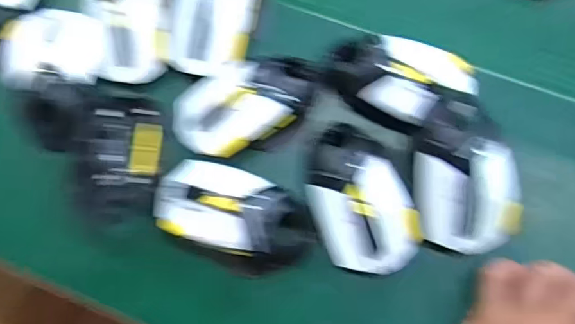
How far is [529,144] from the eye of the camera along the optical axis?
0.42 metres

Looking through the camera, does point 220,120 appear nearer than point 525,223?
Yes

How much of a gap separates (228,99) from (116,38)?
11.1cm

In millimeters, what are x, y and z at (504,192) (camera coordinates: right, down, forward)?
(158, 22, 352)

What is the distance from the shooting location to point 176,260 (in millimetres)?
396

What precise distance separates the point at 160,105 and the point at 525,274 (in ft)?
1.02

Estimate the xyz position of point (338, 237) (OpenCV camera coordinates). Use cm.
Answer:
(3.8, 5.7, 36.4)

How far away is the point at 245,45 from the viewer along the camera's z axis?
402mm

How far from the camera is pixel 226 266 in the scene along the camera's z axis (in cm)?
39.9

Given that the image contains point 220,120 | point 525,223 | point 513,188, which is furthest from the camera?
point 525,223

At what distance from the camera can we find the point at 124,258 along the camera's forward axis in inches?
15.22

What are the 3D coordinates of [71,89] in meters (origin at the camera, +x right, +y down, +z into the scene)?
(-0.181, -0.061, 0.406)

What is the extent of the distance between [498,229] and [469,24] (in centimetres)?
24.5

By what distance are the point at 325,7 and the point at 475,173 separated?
13.40 inches

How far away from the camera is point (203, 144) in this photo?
388mm

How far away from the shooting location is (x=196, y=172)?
15.09 inches

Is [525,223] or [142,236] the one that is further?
[525,223]

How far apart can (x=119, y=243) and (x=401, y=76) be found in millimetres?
261

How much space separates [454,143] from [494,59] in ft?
0.58

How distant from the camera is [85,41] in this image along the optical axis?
0.42 meters

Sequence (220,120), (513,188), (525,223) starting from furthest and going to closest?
(525,223)
(220,120)
(513,188)

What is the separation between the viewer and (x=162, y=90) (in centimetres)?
41.3

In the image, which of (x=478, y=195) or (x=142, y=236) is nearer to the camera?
(x=478, y=195)
